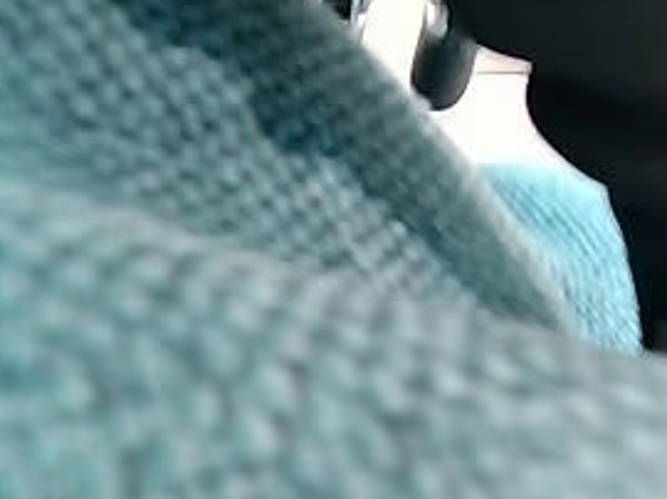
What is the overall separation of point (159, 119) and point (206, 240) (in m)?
0.014

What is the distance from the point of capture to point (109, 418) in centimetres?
6.8

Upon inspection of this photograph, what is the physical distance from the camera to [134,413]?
0.068m

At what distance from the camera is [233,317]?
2.27 inches

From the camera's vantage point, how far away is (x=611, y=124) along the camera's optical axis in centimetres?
6.7

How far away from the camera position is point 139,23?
0.228 feet

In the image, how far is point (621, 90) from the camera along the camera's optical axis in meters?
0.063

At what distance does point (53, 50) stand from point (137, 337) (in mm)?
27

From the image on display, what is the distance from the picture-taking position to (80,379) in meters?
0.070

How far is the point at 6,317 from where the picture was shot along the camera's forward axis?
0.235 feet

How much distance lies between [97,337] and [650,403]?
5.0 centimetres

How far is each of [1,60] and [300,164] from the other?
2.7 centimetres

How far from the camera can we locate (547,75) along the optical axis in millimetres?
69

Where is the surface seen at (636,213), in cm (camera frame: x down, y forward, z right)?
(-0.3, 7.2, 2.9)

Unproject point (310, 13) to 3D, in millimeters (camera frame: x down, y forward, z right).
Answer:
(-24, 78, -3)

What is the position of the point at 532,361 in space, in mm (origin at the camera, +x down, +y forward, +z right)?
(9, 61, 16)

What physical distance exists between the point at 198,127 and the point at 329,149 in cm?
1.3
